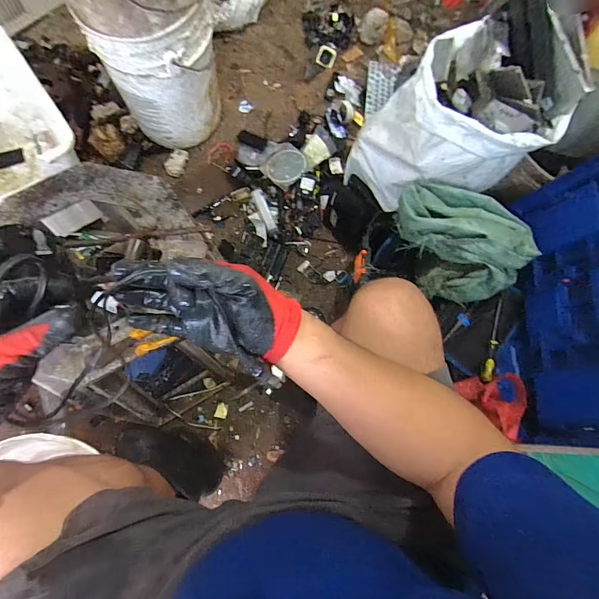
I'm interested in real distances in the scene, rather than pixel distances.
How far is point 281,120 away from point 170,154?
0.356 metres

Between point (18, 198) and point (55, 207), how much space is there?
0.225ft

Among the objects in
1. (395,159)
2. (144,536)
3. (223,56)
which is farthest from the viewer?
(223,56)

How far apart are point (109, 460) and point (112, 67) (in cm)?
85.3

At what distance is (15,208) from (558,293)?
3.279ft

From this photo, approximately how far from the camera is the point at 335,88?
121.4cm

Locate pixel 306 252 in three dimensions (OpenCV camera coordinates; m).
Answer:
(0.012, -0.126, 0.993)

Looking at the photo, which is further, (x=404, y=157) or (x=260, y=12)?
(x=260, y=12)

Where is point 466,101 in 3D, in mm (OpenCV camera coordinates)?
(281, -338, 658)

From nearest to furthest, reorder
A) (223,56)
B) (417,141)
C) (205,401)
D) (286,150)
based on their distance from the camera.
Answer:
(417,141) < (205,401) < (286,150) < (223,56)

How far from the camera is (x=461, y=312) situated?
728 mm

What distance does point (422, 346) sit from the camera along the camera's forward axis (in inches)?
17.12

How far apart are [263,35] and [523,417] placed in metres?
1.340

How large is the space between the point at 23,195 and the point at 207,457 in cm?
66.8

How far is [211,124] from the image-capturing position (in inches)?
42.24

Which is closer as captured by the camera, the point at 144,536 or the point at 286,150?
the point at 144,536

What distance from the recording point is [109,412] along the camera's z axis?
0.803m

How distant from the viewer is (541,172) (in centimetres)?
76.0

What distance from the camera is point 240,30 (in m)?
1.220

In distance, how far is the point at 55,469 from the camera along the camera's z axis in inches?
16.31

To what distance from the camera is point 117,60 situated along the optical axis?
31.09 inches

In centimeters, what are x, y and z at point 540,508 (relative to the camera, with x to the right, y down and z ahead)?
(20.0, 17.6, 30.0)

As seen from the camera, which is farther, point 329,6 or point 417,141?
point 329,6
